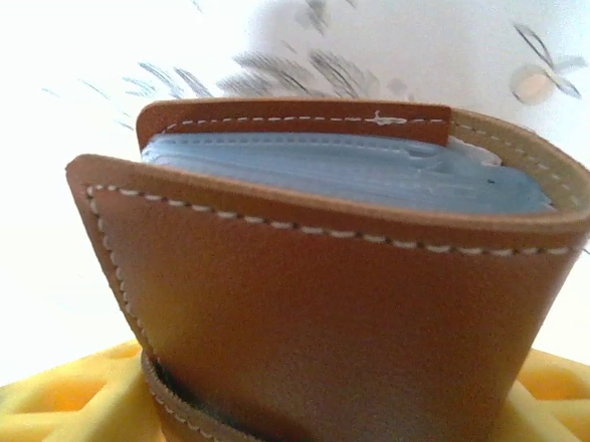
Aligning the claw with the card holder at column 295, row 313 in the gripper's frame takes 0.3 centimeters left and 3.7 centimeters up.
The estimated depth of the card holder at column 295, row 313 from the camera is 5.1 centimeters.
